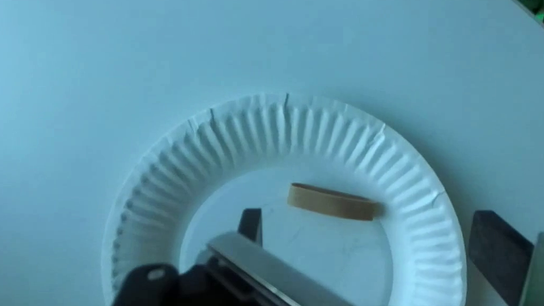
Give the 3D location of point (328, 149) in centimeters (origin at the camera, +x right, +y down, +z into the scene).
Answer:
(3.6, -0.2, 24.7)

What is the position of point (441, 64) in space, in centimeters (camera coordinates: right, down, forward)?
(10.3, -5.4, 23.3)

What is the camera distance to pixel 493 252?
13.8 centimetres

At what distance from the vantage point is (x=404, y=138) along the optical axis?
0.775 feet

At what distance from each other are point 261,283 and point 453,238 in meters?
0.188

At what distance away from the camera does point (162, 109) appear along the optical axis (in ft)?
0.837

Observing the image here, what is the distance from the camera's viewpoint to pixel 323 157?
0.248 metres

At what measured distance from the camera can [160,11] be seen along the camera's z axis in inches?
9.83

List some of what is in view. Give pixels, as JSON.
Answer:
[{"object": "rubber band", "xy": [330, 202]}]

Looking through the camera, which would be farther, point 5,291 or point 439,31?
point 5,291

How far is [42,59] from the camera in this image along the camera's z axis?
0.261 meters

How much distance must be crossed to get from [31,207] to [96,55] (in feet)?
0.369

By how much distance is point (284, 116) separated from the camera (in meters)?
0.244

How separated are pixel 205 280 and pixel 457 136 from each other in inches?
7.48

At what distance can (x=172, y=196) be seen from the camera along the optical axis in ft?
0.839

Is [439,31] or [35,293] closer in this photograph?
[439,31]

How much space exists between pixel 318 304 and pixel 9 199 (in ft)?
0.871
